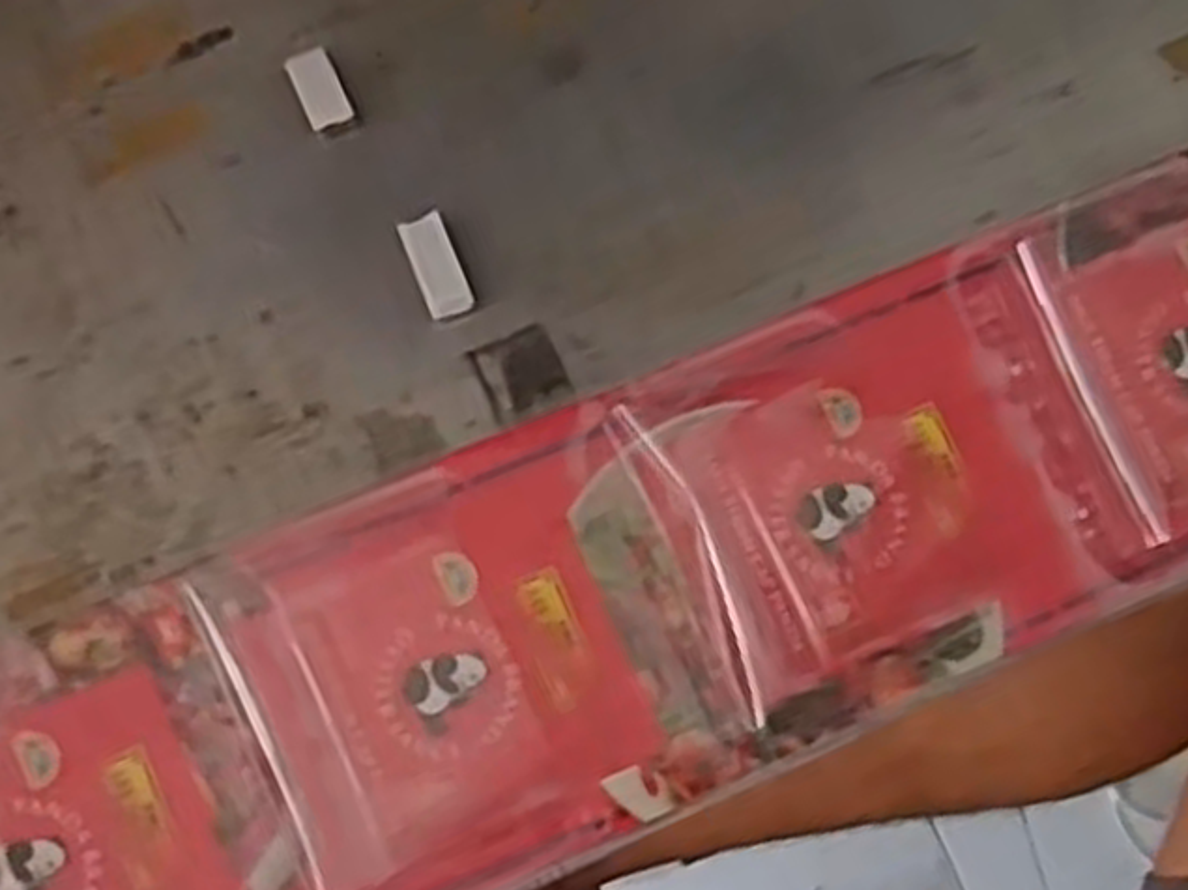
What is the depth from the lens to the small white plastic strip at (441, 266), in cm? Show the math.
Opposite edges: (418, 217), (460, 319)
Real size across the line of sight ≈ 3.0 cm
Size in the image = √((460 - 418)² + (319 - 217)²) = 110 px
Focal length ≈ 1360 px
Distance from the camera = focal length · real size / size in the image = 1360 · 3.0 / 110 = 37.1 cm
